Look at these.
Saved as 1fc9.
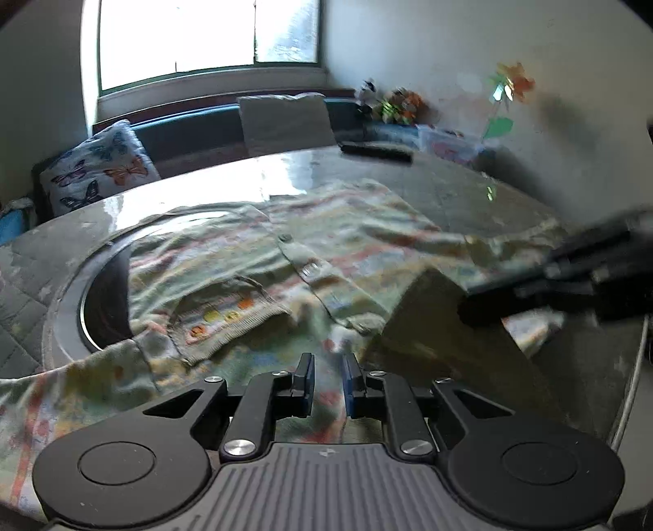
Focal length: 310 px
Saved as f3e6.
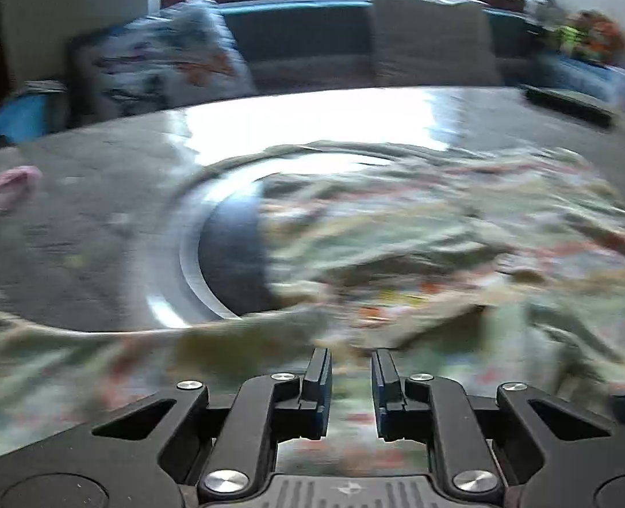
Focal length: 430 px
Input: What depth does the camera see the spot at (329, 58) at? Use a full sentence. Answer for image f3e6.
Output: The spot at (329, 58) appears at a camera distance of 69.3 inches.
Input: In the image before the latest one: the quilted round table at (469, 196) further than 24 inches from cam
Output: nope
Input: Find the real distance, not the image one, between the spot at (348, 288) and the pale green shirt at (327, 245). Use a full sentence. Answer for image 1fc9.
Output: The 3D distance between the spot at (348, 288) and the pale green shirt at (327, 245) comes to 3.2 inches.
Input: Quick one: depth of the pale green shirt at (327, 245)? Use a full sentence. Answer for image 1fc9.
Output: From where the picture was taken, the pale green shirt at (327, 245) is about 11.4 inches away.
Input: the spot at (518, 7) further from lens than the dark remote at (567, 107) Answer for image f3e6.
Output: yep
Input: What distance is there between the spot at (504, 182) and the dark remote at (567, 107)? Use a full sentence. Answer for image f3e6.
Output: The actual distance between the spot at (504, 182) and the dark remote at (567, 107) is close to 13.7 inches.
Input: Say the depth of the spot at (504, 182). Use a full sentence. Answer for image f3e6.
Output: Seen from the camera, the spot at (504, 182) lies at a depth of 14.0 inches.
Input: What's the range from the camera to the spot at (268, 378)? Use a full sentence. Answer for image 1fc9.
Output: From the lens, the spot at (268, 378) is about 4.1 inches away.
